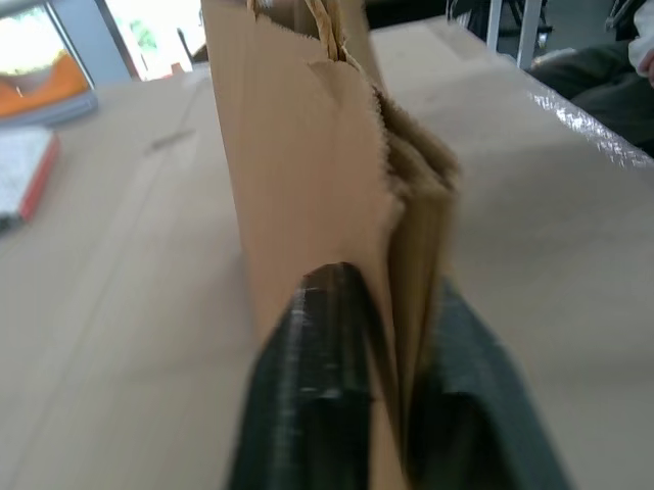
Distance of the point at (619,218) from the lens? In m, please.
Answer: 0.234
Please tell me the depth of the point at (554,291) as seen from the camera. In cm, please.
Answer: 20.2
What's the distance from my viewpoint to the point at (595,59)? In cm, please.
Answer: 91.5
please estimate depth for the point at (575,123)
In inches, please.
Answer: 13.0
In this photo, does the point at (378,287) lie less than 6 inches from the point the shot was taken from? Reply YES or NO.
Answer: YES
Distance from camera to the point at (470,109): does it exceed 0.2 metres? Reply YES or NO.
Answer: YES
